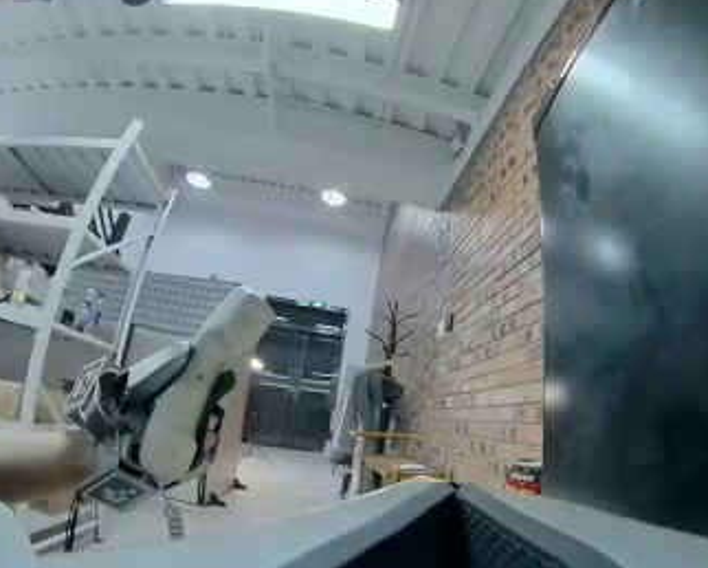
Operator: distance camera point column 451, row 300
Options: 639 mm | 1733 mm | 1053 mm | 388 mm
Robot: 1733 mm
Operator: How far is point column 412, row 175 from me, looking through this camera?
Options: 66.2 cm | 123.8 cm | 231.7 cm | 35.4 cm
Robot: 231.7 cm
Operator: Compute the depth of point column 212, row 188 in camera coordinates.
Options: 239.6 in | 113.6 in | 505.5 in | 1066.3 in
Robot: 239.6 in
